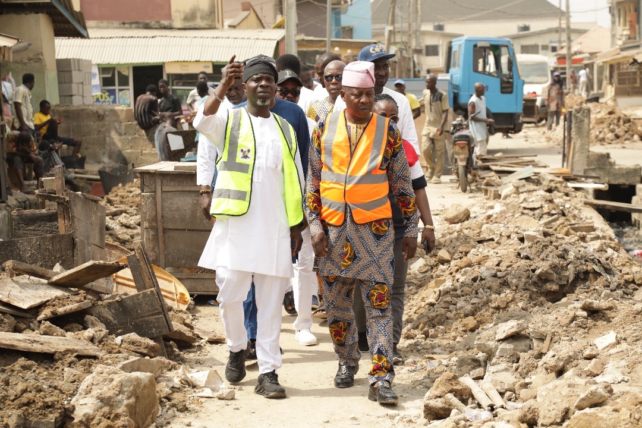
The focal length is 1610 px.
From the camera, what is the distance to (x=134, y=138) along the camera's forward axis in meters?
30.5

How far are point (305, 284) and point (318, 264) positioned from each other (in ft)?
8.09

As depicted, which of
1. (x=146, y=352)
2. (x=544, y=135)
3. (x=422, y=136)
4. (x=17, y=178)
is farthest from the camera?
(x=544, y=135)

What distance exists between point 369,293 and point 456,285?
4.43m

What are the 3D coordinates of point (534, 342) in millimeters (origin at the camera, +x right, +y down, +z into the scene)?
(1323, 793, 9961)

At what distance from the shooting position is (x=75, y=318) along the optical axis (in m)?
10.3

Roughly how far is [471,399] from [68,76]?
26.3 metres

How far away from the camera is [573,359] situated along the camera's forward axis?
29.4 feet

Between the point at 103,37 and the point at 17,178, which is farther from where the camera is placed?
the point at 103,37

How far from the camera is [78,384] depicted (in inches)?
335

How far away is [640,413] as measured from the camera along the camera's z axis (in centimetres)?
695

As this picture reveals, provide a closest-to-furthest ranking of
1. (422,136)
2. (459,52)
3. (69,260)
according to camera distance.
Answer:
(69,260), (422,136), (459,52)

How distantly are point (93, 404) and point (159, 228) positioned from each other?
657 cm

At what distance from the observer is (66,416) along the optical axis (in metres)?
8.09

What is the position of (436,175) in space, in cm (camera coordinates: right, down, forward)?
(222, -75, 3083)

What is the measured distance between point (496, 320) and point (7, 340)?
165 inches

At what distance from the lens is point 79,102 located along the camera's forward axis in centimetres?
3531

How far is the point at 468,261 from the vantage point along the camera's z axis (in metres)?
15.0

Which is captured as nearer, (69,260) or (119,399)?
(119,399)

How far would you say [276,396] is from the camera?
9547 millimetres

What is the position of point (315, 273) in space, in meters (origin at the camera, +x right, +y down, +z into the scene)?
(-0.04, 0.46, 12.41)

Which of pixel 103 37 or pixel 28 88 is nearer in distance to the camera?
pixel 28 88

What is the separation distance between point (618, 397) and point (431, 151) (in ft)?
76.1
